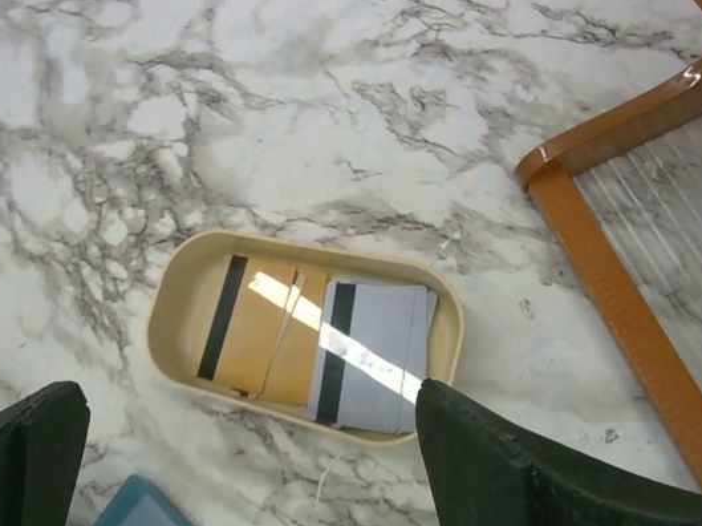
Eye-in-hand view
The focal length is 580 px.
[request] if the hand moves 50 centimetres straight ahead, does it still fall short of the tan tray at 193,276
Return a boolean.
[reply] false
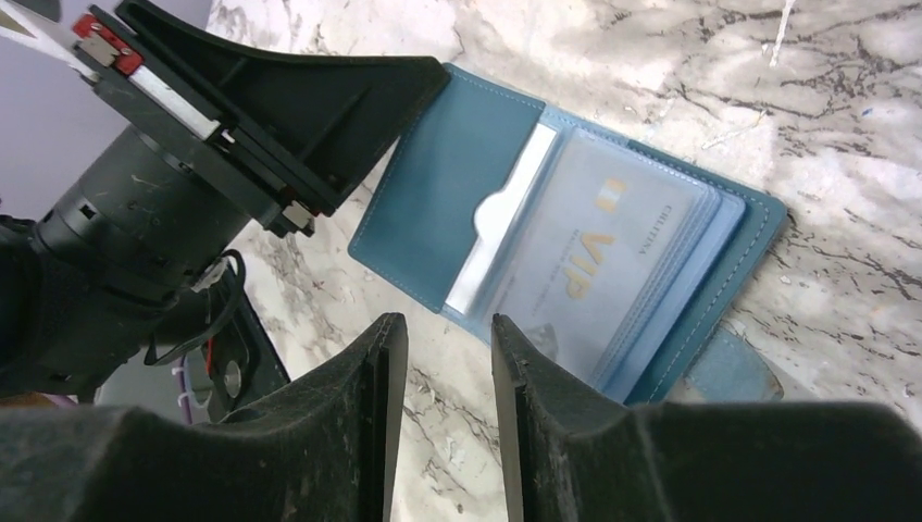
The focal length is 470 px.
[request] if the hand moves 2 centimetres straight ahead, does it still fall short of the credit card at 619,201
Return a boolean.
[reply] true
